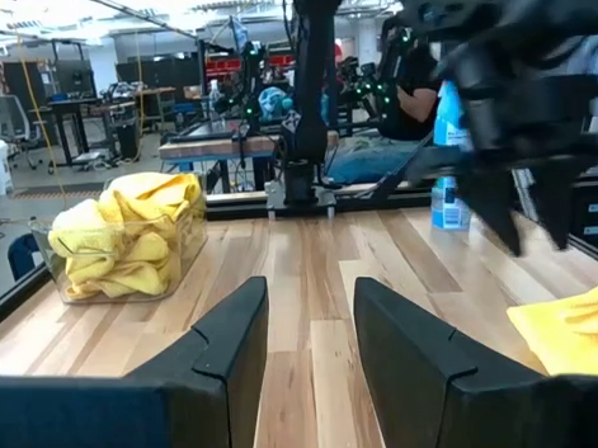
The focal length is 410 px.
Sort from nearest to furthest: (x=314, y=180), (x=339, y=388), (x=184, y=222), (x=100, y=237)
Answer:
1. (x=339, y=388)
2. (x=100, y=237)
3. (x=184, y=222)
4. (x=314, y=180)

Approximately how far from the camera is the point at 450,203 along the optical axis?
2.067ft

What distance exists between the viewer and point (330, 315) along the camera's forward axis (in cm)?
44.5

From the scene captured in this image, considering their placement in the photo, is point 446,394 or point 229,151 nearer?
point 446,394

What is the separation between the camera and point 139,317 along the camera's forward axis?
0.460 metres

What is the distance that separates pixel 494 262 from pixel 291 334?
29.3 centimetres

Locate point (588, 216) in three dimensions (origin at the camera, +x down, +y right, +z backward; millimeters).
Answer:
(-14, 525, -768)

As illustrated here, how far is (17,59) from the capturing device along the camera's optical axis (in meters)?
3.884

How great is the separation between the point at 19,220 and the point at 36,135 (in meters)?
1.172

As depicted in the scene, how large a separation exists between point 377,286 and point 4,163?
16.060ft

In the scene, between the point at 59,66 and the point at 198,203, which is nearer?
the point at 198,203

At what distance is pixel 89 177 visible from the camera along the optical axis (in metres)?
4.162

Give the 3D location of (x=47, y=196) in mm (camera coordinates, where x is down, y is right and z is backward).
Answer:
(-284, -2554, -4029)

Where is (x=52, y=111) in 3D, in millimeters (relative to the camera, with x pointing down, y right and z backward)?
(-1161, -2530, -4078)

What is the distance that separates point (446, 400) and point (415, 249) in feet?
1.804

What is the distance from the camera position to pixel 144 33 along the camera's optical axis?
4.109 metres

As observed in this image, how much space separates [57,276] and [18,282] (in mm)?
102

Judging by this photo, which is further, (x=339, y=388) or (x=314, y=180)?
(x=314, y=180)

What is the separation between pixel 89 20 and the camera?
12.936 feet

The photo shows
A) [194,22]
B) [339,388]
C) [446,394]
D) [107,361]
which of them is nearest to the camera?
[446,394]

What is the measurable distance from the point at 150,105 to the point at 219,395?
187.72 inches

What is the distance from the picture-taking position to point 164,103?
14.358 feet

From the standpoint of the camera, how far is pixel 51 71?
400.2 centimetres
